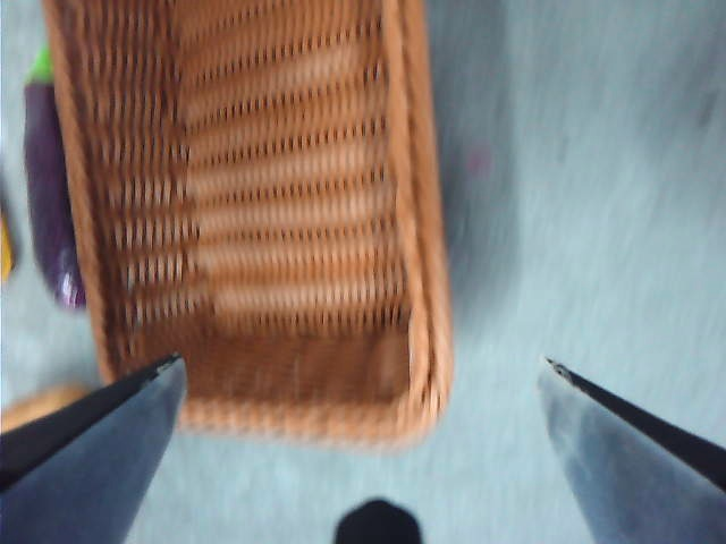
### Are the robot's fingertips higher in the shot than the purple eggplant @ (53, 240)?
no

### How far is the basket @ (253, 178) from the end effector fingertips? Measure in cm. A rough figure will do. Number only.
18

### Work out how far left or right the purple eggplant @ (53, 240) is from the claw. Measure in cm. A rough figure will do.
left: 19

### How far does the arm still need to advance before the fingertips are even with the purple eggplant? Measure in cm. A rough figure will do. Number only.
18

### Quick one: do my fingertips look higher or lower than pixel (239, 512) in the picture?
higher

